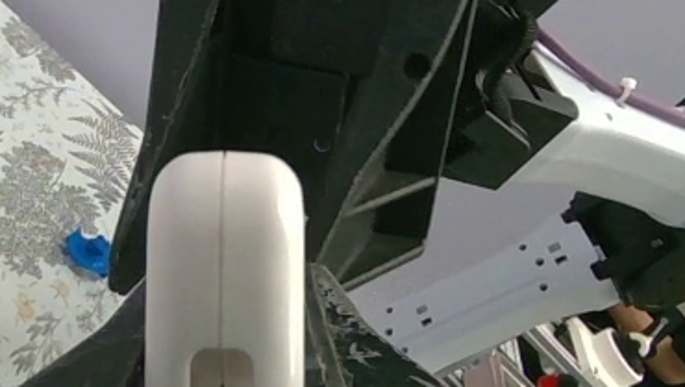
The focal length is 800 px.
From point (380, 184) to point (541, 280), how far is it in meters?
0.360

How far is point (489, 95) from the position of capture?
0.351 meters

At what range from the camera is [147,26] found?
82.9 centimetres

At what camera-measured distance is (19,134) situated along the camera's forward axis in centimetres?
69.5

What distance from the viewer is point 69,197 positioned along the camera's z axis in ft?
2.295

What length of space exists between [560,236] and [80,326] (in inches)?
14.59

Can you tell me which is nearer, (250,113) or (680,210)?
(250,113)

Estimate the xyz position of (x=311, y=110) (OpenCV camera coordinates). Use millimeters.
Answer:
(-10, -26, 252)

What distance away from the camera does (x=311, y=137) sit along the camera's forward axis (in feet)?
0.833

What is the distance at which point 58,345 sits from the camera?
590 millimetres

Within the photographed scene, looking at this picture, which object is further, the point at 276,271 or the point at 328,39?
the point at 328,39

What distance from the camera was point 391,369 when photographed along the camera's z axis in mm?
100

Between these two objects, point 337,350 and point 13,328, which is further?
point 13,328

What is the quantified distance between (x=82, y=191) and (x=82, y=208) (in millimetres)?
24

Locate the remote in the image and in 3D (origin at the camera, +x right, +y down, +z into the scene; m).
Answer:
(223, 234), at (-0.012, 0.004, 0.081)

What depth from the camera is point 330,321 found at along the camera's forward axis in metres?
0.117

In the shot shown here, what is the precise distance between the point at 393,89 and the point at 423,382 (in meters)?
0.137

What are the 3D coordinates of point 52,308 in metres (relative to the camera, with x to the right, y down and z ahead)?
(-0.229, 0.091, 0.609)
